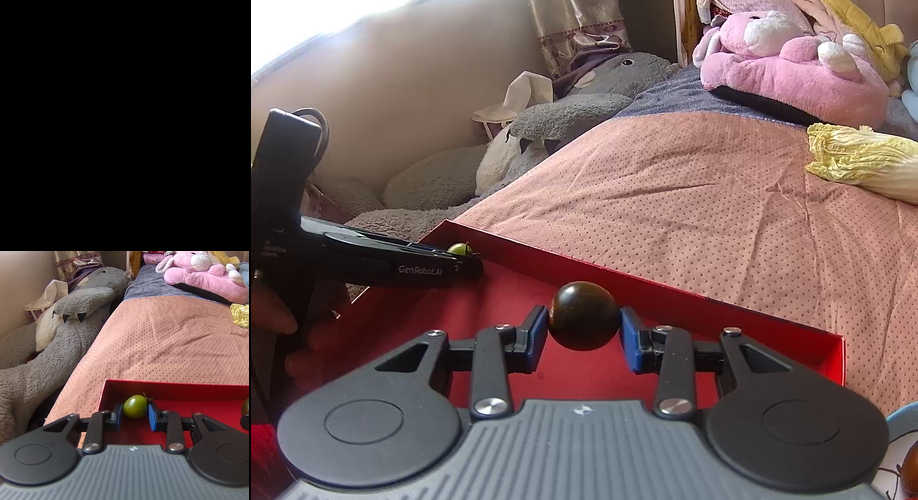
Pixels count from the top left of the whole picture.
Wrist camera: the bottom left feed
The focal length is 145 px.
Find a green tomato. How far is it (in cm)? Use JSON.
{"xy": [135, 409], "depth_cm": 14.4}
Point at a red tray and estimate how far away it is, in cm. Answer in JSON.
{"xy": [200, 389], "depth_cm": 16.8}
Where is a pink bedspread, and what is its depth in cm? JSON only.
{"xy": [171, 338], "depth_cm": 26.4}
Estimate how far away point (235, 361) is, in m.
0.24
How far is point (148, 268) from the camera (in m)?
0.79
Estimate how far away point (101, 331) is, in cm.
33.1
